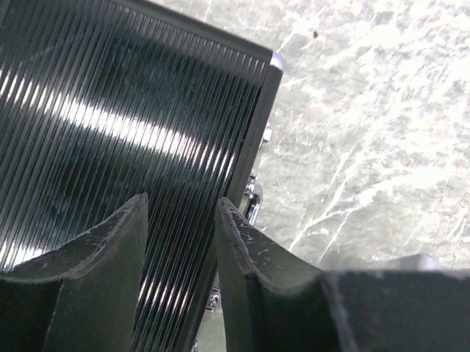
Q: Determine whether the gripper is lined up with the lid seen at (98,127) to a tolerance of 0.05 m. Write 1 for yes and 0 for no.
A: 0
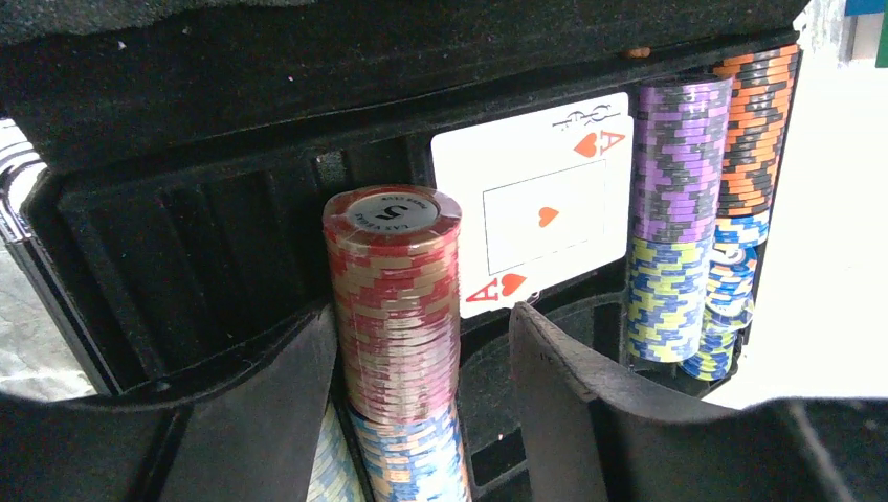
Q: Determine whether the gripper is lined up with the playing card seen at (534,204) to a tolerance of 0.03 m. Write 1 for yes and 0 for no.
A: 0
